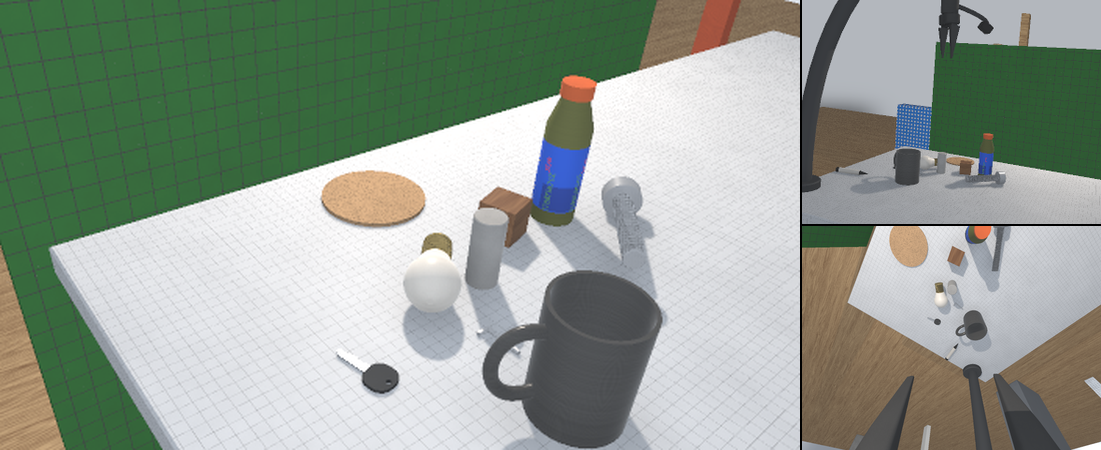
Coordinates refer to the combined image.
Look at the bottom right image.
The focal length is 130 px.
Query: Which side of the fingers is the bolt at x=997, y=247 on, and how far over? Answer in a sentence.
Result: The lateral shift required before the jaws line up with the bolt at x=997, y=247 is 0.124 m to the right.
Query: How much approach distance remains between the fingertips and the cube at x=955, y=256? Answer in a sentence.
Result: Counting only the direction the gripper points, the cube at x=955, y=256 is ahead of the jaw tips by 0.327 m.
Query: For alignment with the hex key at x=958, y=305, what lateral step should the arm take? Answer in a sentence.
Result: The lateral offset of the hex key at x=958, y=305 from the gripper fingertips is 0.025 m to the right.
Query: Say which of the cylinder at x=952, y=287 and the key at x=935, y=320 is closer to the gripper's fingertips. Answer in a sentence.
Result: Of the cylinder at x=952, y=287 and the key at x=935, y=320, the one closer to the gripper's fingertips is the cylinder.
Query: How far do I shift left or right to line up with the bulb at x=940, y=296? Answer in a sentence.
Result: The lateral move that lines the hand up with the bulb at x=940, y=296 is 0.033 m to the left.
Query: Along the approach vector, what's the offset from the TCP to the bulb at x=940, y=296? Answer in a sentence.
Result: In the pointing direction, the distance still to close between the jaws and the bulb at x=940, y=296 is 0.324 m.
